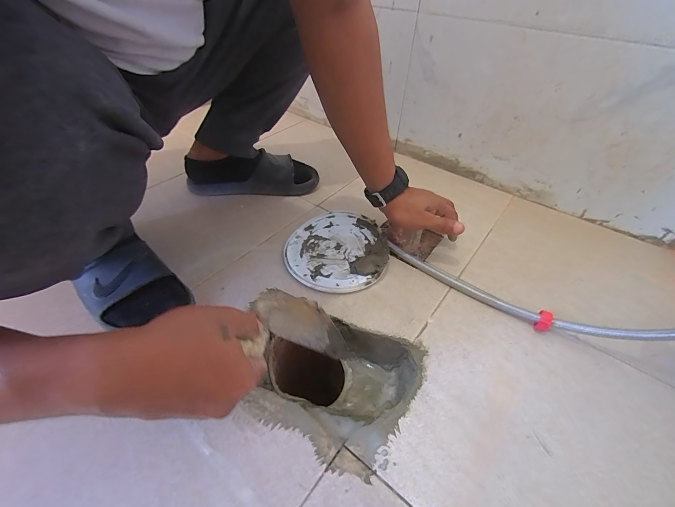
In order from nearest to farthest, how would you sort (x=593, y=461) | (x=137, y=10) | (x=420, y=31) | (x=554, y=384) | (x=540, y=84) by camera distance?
(x=137, y=10), (x=593, y=461), (x=554, y=384), (x=540, y=84), (x=420, y=31)

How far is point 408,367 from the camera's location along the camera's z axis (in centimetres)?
39.8

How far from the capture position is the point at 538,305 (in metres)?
0.445

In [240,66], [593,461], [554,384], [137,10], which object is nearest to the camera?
[137,10]

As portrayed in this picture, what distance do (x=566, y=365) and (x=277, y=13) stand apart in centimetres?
59.8

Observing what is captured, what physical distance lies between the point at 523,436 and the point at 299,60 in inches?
24.81

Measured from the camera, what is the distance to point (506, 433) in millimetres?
326

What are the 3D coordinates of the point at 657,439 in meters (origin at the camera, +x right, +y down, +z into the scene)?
(0.342, 0.198, 0.326)

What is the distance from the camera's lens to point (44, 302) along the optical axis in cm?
41.7

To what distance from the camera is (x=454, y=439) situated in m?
0.320

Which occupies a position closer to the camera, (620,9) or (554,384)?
(554,384)

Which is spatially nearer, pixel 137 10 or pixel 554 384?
pixel 137 10

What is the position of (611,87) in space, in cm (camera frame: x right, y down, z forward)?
(42.4, -25.6, 47.3)

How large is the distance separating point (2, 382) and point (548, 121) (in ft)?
2.491

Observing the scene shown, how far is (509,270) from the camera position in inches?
19.41

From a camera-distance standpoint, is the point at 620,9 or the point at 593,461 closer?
the point at 593,461

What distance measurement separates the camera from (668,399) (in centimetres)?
36.0

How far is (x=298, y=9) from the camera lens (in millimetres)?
352

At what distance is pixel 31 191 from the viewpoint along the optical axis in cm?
12.4

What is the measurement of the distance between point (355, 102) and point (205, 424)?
1.353 feet

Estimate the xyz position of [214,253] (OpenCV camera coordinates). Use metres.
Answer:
(-0.210, 0.000, 0.521)

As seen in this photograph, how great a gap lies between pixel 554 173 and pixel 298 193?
511 mm

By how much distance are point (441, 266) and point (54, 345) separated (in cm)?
47.7
